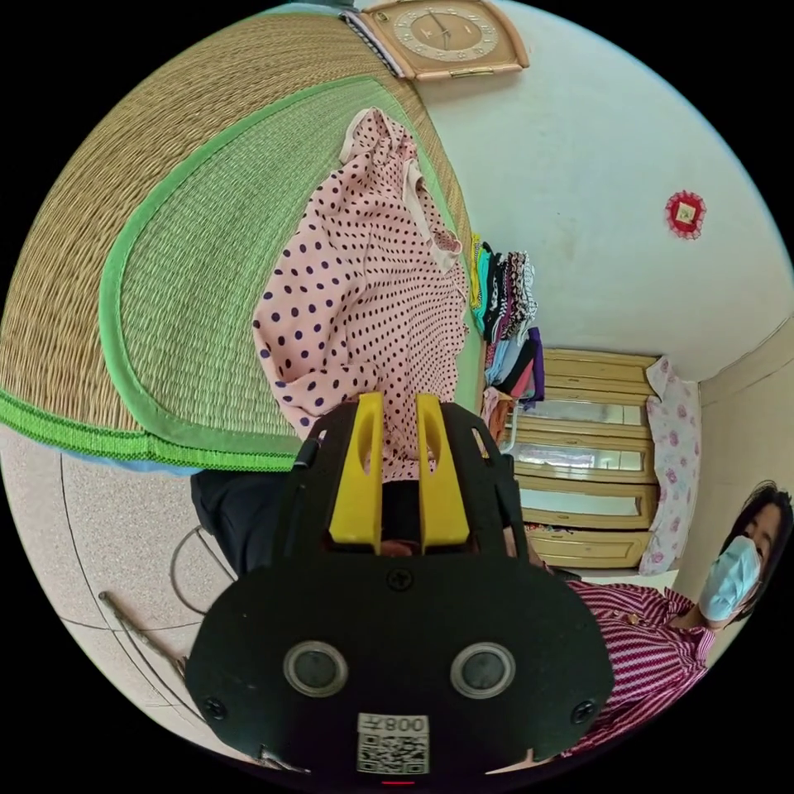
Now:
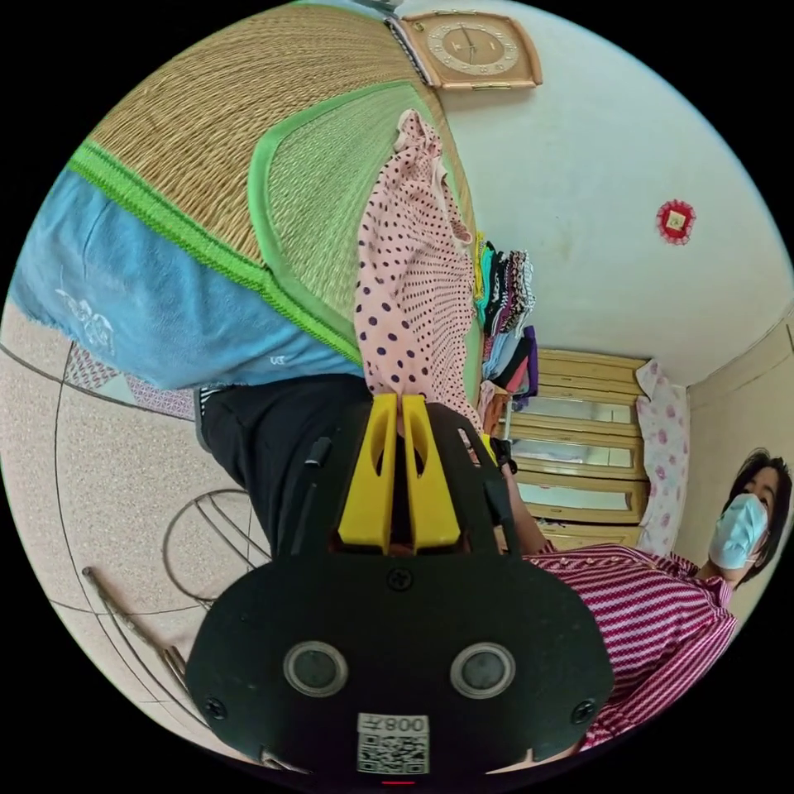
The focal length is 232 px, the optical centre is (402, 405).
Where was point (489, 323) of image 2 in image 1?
[488, 331]
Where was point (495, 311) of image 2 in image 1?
[493, 319]
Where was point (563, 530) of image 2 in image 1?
[571, 536]
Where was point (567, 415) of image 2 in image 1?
[575, 418]
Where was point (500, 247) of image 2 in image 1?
[498, 248]
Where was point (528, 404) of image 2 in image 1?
[535, 407]
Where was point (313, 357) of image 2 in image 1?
hidden
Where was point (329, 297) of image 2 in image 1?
[233, 420]
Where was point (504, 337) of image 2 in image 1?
[506, 343]
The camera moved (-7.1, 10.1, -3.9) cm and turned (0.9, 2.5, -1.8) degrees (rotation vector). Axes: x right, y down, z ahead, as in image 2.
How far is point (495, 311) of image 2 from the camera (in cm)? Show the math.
In image 1: (493, 319)
Lens distortion: too large to triangulate
Estimated depth ≈ 103.4 cm
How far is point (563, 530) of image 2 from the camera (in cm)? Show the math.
In image 1: (571, 536)
Lens distortion: too large to triangulate
Estimated depth ≈ 160.2 cm
